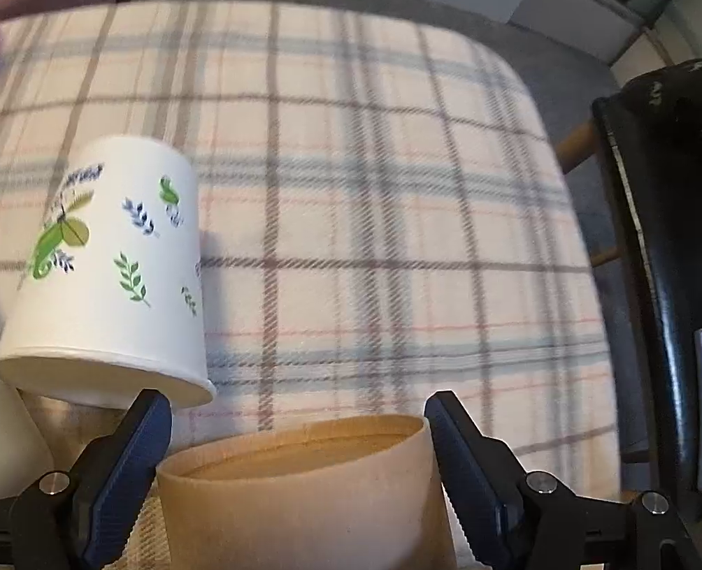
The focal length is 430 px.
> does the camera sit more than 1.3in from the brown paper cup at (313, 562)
yep
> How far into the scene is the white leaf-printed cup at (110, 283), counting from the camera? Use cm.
~9.8cm
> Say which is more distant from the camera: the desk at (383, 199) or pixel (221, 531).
the desk at (383, 199)
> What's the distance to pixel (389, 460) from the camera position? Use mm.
~87mm
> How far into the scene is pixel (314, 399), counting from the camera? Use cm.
~16.7cm
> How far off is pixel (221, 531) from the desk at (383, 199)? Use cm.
~16.6cm
